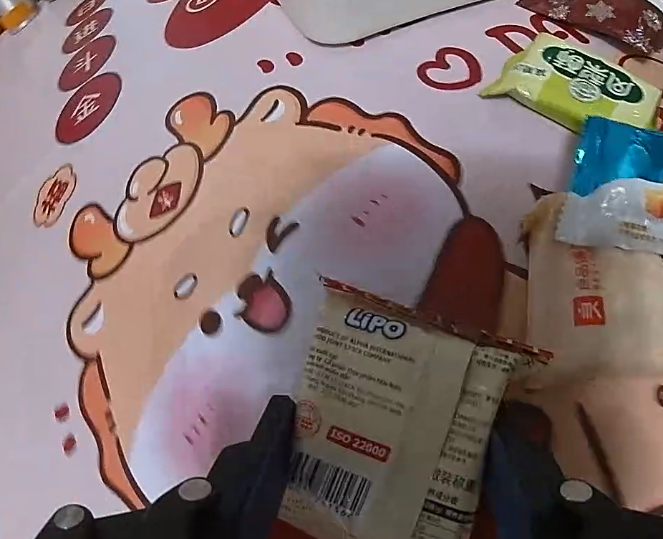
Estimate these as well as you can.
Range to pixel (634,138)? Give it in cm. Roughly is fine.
10 cm.
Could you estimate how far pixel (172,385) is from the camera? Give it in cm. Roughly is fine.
15 cm.
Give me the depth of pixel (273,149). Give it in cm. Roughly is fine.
18 cm.
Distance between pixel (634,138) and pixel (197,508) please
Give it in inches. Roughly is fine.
6 in.
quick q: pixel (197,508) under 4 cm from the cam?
No.
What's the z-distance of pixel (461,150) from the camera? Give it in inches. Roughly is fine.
6 in.
